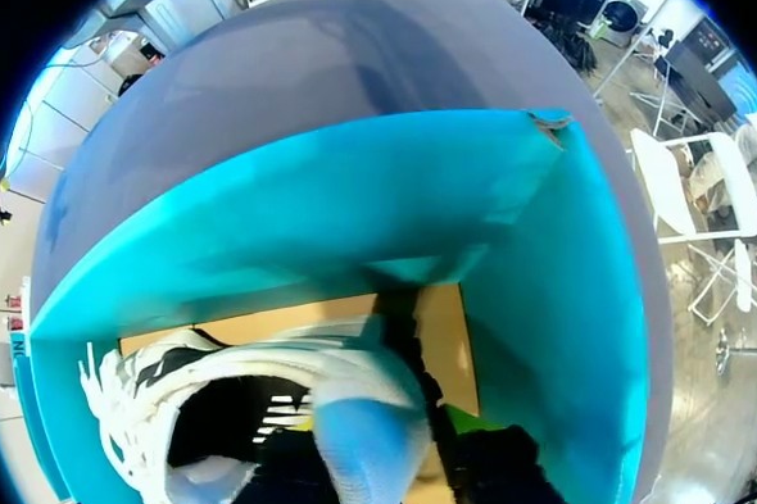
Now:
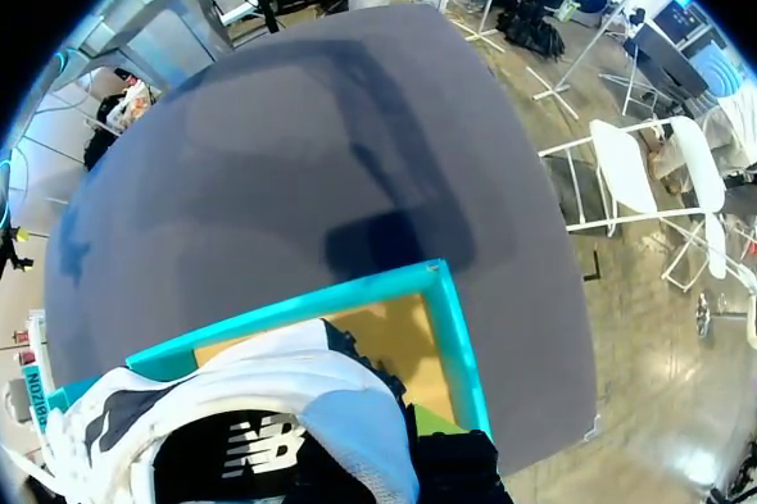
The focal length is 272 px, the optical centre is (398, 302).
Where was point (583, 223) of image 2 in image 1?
hidden
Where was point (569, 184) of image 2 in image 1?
hidden
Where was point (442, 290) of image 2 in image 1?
[577, 216]
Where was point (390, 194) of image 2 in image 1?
hidden
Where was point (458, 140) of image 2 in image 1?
[511, 81]
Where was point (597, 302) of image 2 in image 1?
hidden
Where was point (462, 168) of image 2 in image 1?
hidden
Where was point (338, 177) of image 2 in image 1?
[335, 104]
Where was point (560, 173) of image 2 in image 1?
hidden
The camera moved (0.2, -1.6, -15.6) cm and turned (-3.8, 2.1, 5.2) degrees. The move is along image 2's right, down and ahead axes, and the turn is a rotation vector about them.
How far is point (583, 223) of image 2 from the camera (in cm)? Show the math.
In image 1: hidden, so can't triangulate
Estimated depth ≈ 100.3 cm
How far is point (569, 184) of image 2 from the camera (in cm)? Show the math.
In image 1: hidden, so can't triangulate
Estimated depth ≈ 111.8 cm
